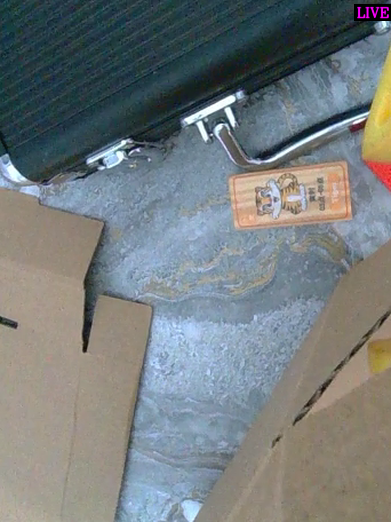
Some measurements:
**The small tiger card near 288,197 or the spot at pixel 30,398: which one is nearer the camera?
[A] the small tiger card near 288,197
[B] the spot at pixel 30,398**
[A] the small tiger card near 288,197

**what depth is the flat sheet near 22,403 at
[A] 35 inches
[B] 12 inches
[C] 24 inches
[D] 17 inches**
[B] 12 inches

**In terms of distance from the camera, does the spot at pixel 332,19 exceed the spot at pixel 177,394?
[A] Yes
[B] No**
[B] No

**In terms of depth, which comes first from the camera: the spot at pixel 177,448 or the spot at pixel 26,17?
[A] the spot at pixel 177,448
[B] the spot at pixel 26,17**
[B] the spot at pixel 26,17

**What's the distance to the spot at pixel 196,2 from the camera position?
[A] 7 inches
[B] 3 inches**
[A] 7 inches

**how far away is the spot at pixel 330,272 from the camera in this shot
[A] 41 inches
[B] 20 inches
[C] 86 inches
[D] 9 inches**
[D] 9 inches

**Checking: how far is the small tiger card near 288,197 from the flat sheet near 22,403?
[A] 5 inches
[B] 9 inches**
[B] 9 inches

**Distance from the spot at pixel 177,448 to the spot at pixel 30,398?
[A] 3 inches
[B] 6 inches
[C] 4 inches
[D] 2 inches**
[C] 4 inches

